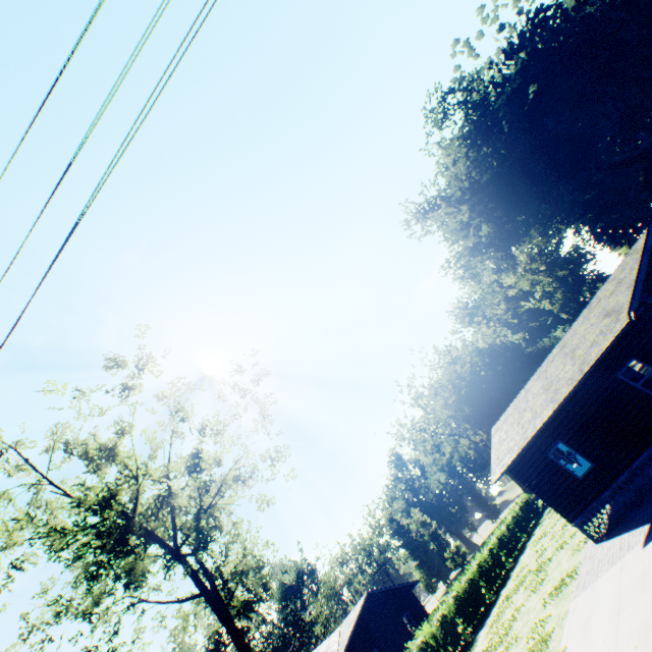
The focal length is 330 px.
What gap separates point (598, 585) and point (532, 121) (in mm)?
37219

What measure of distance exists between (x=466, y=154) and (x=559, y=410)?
1230 inches

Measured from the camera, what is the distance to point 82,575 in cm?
1891

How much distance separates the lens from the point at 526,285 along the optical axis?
4194 centimetres

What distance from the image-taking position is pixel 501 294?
5366cm

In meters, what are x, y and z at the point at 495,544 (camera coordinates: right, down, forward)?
(16.57, 21.35, 31.84)

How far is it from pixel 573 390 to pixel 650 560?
662cm

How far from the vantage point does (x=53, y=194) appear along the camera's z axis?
474 cm

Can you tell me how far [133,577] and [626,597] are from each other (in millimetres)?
23393

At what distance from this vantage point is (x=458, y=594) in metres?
25.8

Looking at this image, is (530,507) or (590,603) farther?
(530,507)

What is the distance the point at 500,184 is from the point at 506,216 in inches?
214

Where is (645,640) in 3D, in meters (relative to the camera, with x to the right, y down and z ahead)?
(7.47, 7.35, 7.62)

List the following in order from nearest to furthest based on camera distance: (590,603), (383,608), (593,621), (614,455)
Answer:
(593,621)
(590,603)
(614,455)
(383,608)

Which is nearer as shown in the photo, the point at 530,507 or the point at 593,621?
the point at 593,621

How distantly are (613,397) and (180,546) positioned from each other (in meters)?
23.0

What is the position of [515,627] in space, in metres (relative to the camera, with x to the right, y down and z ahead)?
(9.38, 14.86, 16.09)

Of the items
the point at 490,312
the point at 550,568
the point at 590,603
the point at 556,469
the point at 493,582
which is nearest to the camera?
the point at 590,603

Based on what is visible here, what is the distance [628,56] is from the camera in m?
25.1

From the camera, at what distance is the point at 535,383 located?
20.0 m

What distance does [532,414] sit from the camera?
1747cm

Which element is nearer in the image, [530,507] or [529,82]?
[529,82]

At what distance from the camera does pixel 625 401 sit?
1460cm
